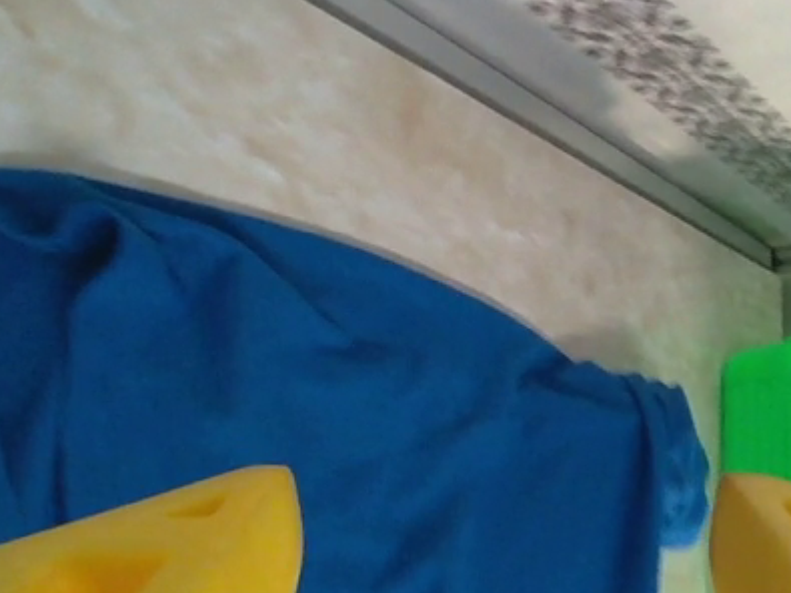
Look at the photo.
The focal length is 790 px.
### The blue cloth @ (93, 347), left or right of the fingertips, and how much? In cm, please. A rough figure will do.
left: 14cm

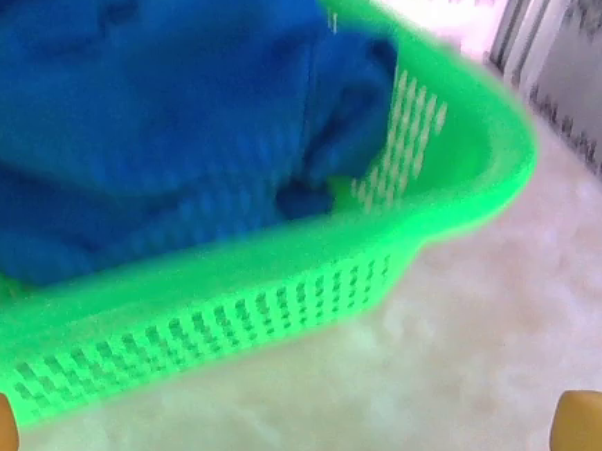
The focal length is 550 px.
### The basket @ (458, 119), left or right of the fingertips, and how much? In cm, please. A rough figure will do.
right: 7cm

